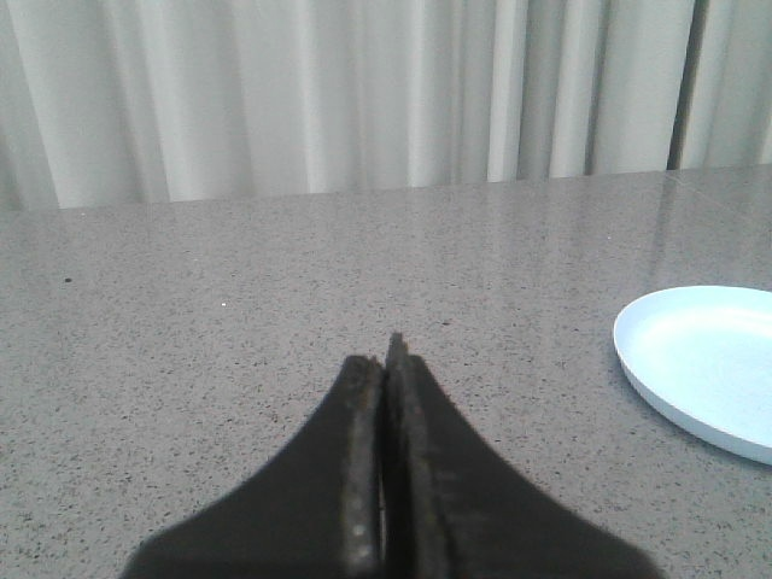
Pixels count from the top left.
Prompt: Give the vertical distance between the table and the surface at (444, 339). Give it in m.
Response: It's 0.000 m up.

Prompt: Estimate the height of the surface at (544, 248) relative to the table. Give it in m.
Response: It's 0.000 m up.

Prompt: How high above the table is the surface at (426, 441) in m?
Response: Its height is 0.185 m.

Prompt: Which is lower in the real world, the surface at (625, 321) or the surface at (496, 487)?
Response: The surface at (625, 321) is lower.

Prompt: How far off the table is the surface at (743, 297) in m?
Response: Its height is 0.017 m.

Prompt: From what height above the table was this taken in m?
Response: The camera is at 0.244 m.

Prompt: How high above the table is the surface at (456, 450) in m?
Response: It's 0.185 m up.

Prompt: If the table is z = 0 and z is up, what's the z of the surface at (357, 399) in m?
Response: Its height is 0.181 m.

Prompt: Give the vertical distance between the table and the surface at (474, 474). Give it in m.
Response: It's 0.186 m up.

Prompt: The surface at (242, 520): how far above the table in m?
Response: It's 0.192 m up.

